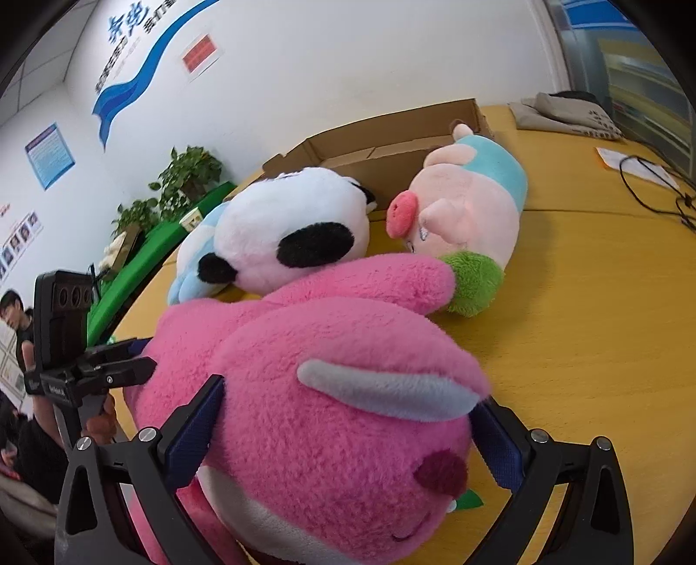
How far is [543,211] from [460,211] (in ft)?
0.653

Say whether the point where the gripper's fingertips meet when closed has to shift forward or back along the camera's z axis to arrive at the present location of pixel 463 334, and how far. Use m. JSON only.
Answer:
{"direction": "forward", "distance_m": 0.069}

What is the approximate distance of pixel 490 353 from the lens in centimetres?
17.7

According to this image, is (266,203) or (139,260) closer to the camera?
(266,203)

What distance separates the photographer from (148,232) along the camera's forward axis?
1.733 metres

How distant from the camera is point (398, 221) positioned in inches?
7.64

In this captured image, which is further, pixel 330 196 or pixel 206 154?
pixel 206 154

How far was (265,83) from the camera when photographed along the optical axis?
34.43 inches

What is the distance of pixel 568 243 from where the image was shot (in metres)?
0.205

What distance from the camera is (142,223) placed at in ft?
5.719

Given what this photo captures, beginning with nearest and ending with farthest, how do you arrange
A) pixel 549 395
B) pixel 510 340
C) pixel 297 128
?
pixel 549 395 < pixel 510 340 < pixel 297 128

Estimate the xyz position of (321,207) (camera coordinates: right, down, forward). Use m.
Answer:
(-0.019, -0.072, 0.206)

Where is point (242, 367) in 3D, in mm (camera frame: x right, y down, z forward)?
(-43, 29, 106)

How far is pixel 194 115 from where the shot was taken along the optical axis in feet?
3.471

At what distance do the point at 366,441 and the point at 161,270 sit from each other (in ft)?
2.802

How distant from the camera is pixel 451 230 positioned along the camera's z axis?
0.154 metres

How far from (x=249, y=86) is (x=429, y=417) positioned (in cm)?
138.5

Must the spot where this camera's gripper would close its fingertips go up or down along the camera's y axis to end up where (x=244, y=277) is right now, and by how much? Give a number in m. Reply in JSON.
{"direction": "up", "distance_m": 0.056}

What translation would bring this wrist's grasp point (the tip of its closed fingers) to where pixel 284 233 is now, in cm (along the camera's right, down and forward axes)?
(-4.8, -8.7, 7.3)

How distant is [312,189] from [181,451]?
204 mm

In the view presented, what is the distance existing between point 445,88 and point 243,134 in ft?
3.186

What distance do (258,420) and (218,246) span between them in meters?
0.191

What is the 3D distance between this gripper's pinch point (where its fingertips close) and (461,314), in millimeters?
112

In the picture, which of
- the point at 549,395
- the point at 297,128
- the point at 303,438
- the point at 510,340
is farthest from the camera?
the point at 297,128

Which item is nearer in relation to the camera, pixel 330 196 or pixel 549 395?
pixel 549 395

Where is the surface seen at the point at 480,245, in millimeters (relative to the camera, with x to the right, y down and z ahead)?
(94, -36, 166)

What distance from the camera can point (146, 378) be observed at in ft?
0.487
